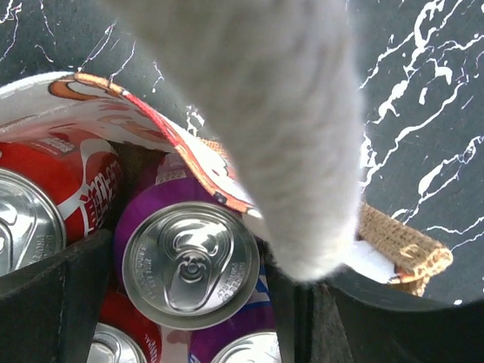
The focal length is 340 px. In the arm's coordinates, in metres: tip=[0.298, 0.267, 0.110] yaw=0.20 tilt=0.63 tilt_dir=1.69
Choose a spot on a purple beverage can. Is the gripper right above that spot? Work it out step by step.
Purple beverage can: at (187, 257)
Spot straight below the gripper: (188, 234)
Gap right in the image ~ -0.001 m
Gap up in the image ~ -0.001 m
Image right, in the arm's axes = (cos(yaw), sin(yaw)) = (cos(0.20), sin(0.20)) = (0.980, 0.199)
Image up, in the arm's axes = (-sin(yaw), cos(yaw)) = (-0.199, 0.980)
Move = gap right * image right + gap up * image up = -0.001 * (0.980, 0.199) + (-0.001) * (-0.199, 0.980) = (-0.001, -0.001) m
Goal = tip + move = (0.298, 0.267) + (-0.001, -0.001) = (0.297, 0.266) m
Length of the move = sqrt((-0.001)**2 + (-0.001)**2) = 0.001 m
Lined up (within 0.02 m)? 0.001 < 0.02, so yes
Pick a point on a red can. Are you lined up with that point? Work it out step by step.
Red can: at (71, 162)
Spot straight below the gripper: (188, 234)
Gap right in the image ~ -0.048 m
Gap up in the image ~ 0.031 m
Image right, in the arm's axes = (cos(yaw), sin(yaw)) = (cos(0.20), sin(0.20)) = (0.980, 0.199)
Image up, in the arm's axes = (-sin(yaw), cos(yaw)) = (-0.199, 0.980)
Move = gap right * image right + gap up * image up = -0.048 * (0.980, 0.199) + 0.031 * (-0.199, 0.980) = (-0.053, 0.021) m
Goal = tip + move = (0.298, 0.267) + (-0.053, 0.021) = (0.245, 0.288) m
Length of the move = sqrt((-0.053)**2 + 0.021**2) = 0.057 m
Lined up (within 0.02 m)? 0.057 >= 0.02, so no
